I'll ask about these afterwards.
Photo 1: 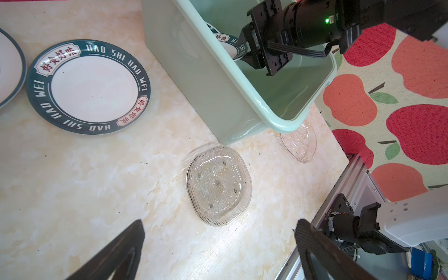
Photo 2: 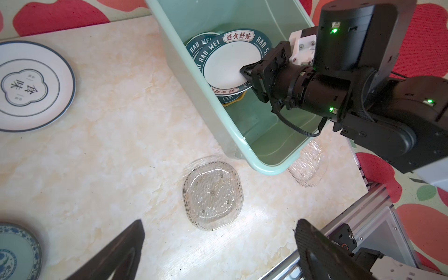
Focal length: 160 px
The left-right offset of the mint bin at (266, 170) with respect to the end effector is 71 mm right.
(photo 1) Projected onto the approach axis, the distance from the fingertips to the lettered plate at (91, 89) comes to 247 mm.
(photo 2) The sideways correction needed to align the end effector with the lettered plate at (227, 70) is 21 mm right.
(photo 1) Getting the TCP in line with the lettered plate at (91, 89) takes 242 mm left and 29 mm up.
